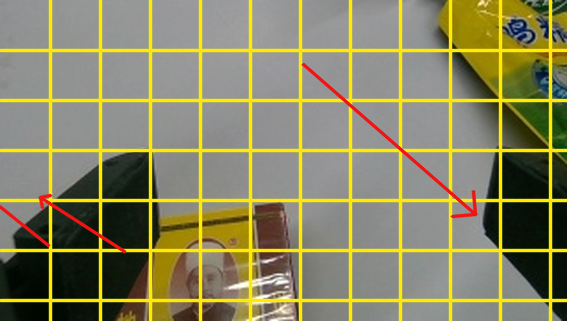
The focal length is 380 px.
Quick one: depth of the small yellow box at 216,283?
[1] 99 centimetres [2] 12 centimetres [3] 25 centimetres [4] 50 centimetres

2

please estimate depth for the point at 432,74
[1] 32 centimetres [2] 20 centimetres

2

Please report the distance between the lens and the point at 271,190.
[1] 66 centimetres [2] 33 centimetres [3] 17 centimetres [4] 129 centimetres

3

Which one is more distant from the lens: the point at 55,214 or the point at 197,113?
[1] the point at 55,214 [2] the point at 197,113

2

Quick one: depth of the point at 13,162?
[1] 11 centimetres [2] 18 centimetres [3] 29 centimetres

2

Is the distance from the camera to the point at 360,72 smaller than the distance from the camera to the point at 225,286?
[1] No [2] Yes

1

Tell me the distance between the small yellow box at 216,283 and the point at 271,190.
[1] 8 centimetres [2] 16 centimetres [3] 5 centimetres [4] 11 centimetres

3

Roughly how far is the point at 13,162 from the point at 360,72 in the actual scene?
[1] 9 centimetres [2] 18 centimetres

2

